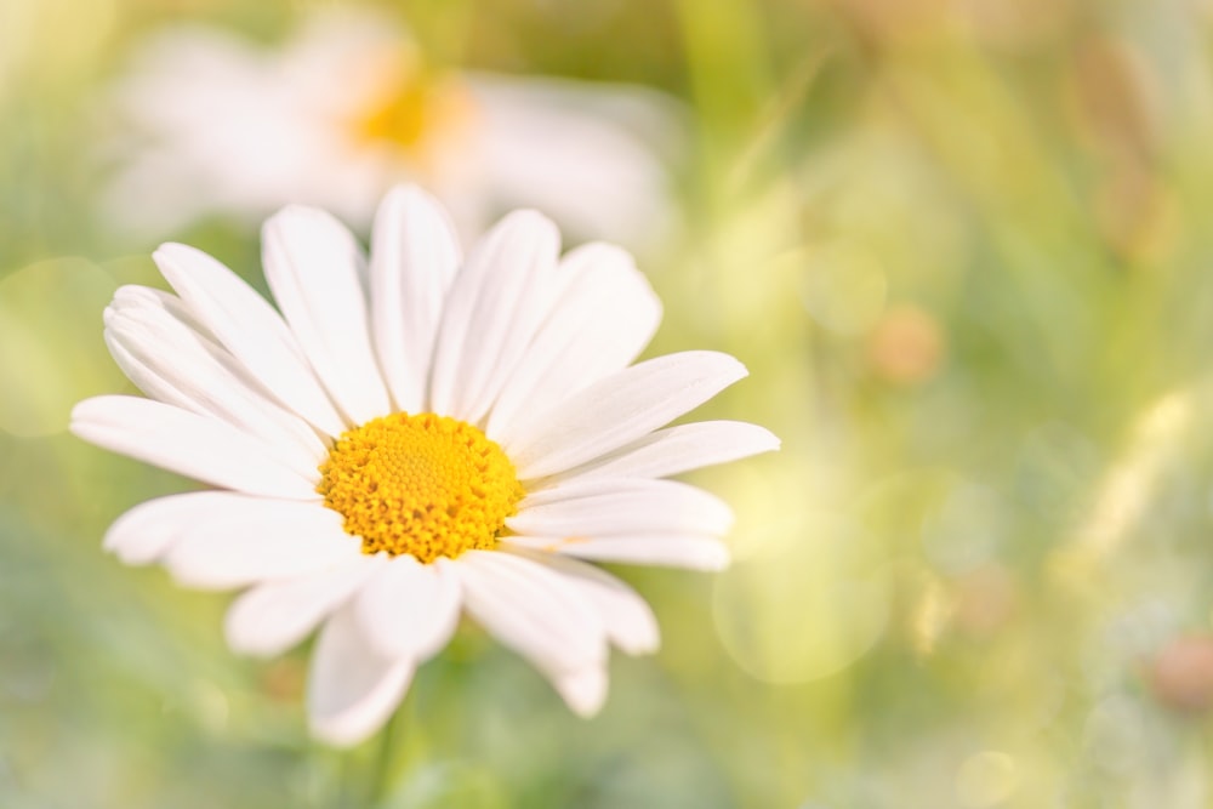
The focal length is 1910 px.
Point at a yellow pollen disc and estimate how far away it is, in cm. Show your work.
Pixel: (419, 485)
Edge pixels: (322, 473), (520, 497)
Apparent size = √((520 - 322)² + (497 - 473)²) = 199 px
Physical size ≈ 1.4 cm
Depth = focal length · physical size / apparent size = 1910 · 1.4 / 199 = 13.4 cm
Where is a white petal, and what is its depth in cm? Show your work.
Pixel: (187, 446)
Edge pixels: (75, 408), (313, 488)
Apparent size = √((313 - 75)² + (488 - 408)²) = 251 px
Physical size ≈ 1.6 cm
Depth = focal length · physical size / apparent size = 1910 · 1.6 / 251 = 12.2 cm
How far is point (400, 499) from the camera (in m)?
0.130
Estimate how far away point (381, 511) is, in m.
0.130
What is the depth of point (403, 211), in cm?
14.8
